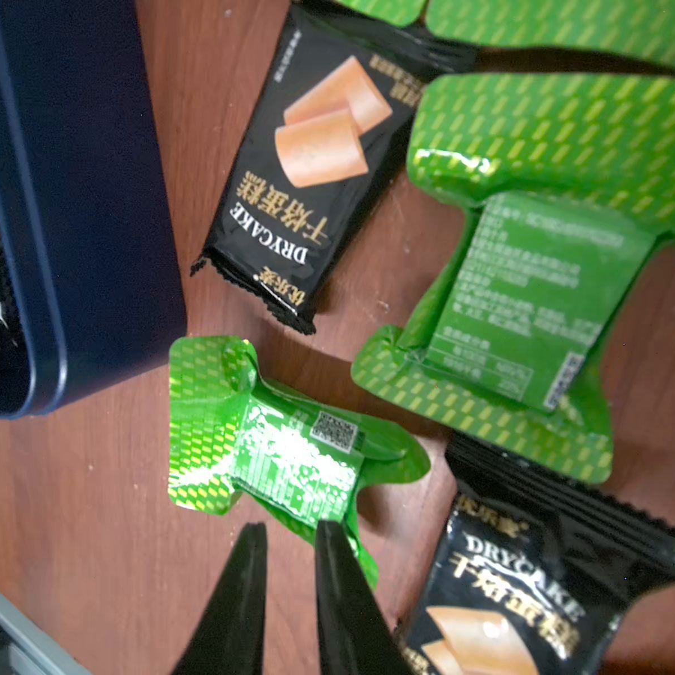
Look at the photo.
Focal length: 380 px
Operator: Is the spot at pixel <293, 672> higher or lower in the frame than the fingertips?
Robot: Lower
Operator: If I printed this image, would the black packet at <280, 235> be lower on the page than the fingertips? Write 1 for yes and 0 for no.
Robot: 0
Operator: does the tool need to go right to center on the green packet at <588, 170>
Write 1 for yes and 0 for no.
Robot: 1
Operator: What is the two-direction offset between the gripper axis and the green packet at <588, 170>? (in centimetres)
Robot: 5.8 cm right, then 8.1 cm up
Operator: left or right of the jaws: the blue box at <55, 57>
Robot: Left
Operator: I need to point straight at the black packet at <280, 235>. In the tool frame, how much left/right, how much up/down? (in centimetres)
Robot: 0.6 cm left, then 6.3 cm up
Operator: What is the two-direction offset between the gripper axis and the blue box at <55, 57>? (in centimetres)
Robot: 7.1 cm left, then 10.5 cm up
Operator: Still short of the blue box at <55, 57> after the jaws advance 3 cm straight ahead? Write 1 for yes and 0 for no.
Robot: 1
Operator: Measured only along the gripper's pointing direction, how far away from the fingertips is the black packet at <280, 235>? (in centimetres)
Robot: 4.6 cm
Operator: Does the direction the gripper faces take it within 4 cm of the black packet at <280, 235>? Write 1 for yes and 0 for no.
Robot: 0
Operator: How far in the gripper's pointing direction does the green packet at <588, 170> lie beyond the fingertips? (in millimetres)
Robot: 21 mm
